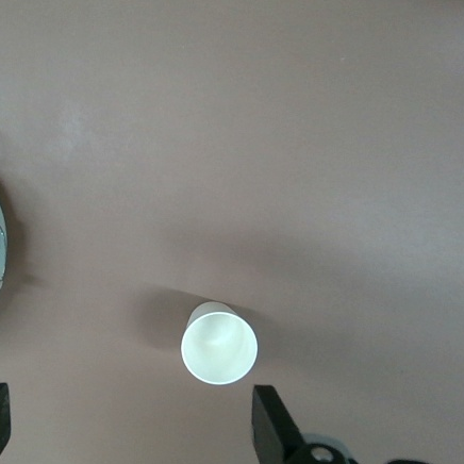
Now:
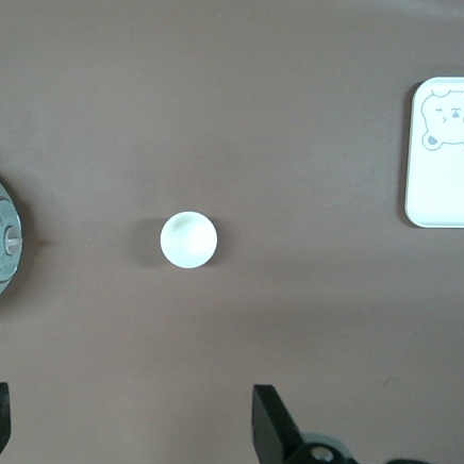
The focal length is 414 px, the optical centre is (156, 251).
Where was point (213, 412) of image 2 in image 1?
out of view
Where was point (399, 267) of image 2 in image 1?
[460, 435]
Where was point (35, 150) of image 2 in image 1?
[52, 160]
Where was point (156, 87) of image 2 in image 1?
[232, 127]
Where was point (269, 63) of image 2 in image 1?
[386, 139]
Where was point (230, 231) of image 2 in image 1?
[268, 333]
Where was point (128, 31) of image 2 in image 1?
[217, 42]
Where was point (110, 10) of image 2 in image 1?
[202, 6]
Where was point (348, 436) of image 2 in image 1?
out of view
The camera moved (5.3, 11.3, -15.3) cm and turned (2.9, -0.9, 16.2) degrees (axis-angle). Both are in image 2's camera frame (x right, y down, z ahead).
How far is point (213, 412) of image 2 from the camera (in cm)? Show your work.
Same point in image 1: out of view, so can't triangulate
Estimated depth ≈ 67.6 cm
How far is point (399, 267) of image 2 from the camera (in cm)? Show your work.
Same point in image 1: (460, 435)
Lens distortion: small
Without the rotation = (460, 435) rotated by (-2.9, 0.9, -16.2) degrees = (520, 366)
Disparity in x = 520 - 399 = 121 px
Pixels from centre = 520 - 156 = 364 px
Depth = (focal length · move right - pixels from centre · move ahead) / disparity = (414 · 5.3 - 364 · (-15.3)) / 121 = (2194.2 - (-5569.2)) / 121 = 7763.4 / 121 = 64.2 cm
